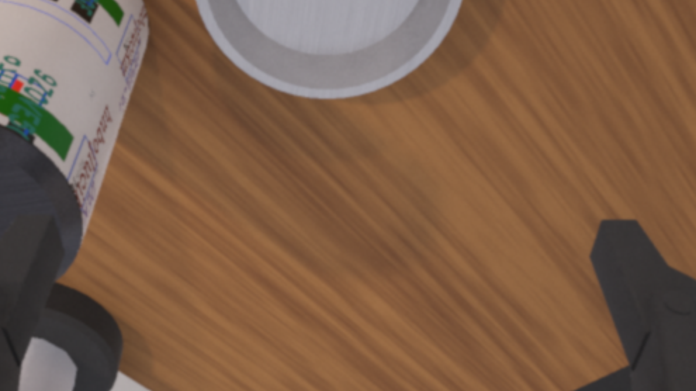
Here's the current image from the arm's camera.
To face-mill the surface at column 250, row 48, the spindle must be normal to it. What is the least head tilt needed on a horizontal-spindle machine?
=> Approx. 24 deg.
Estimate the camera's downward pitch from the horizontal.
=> Approx. 51 deg.
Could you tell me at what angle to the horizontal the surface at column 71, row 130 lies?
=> Approx. 90 deg.
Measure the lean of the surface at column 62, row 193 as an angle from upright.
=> Approx. 44 deg.
